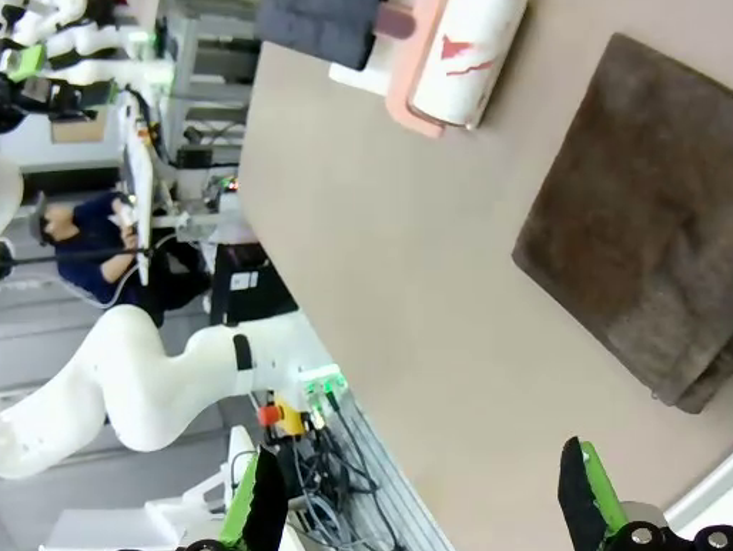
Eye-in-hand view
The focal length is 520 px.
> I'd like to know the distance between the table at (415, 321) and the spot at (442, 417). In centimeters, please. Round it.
Approximately 9 centimeters.
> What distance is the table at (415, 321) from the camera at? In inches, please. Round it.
Approximately 18 inches.
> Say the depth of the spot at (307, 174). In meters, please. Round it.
Approximately 0.63 meters.
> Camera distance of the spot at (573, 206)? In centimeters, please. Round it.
Approximately 30 centimeters.
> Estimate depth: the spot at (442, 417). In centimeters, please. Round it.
Approximately 44 centimeters.
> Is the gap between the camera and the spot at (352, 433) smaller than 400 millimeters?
No.
